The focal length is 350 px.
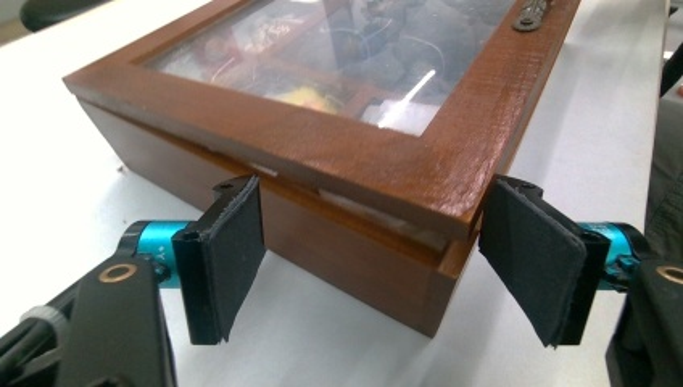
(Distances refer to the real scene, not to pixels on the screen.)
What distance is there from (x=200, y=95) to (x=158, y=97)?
0.021 metres

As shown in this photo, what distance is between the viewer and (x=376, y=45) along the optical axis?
17.9cm

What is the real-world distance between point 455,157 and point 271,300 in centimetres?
9.7

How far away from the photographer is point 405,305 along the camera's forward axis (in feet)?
0.407

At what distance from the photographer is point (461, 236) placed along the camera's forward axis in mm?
90

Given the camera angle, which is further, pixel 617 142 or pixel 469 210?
pixel 617 142

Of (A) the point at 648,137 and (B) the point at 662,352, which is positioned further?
(A) the point at 648,137

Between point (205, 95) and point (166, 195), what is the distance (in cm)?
8.3

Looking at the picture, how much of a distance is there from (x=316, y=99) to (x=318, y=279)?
7.9 centimetres

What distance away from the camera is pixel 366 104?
0.484 feet

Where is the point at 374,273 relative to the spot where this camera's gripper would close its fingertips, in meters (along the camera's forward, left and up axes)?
(0.005, -0.002, -0.020)

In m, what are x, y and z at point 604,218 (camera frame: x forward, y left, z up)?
(0.163, -0.124, -0.012)

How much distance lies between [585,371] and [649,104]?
18.0 cm

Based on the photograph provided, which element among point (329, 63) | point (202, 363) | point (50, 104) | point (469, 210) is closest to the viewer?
point (469, 210)

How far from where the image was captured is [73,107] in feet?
0.852

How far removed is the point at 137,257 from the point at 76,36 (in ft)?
1.254

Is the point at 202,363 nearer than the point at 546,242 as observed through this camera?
No

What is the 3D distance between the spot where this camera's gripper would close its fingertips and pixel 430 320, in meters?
0.043

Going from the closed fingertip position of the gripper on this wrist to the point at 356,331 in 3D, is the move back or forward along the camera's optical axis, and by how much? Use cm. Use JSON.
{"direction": "forward", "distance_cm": 2.4}

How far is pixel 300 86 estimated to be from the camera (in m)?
0.162

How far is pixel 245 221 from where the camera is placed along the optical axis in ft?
0.294

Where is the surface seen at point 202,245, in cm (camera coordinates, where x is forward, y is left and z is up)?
(7.0, 2.8, -1.1)

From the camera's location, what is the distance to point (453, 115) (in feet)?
0.320

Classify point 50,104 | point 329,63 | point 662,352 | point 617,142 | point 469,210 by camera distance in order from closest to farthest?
point 662,352
point 469,210
point 329,63
point 617,142
point 50,104

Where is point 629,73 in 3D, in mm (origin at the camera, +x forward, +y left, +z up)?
(235, -194, 81)

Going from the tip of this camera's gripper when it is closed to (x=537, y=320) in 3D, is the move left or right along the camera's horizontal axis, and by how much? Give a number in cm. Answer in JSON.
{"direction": "right", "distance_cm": 3.5}

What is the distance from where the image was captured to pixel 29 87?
28.2 centimetres
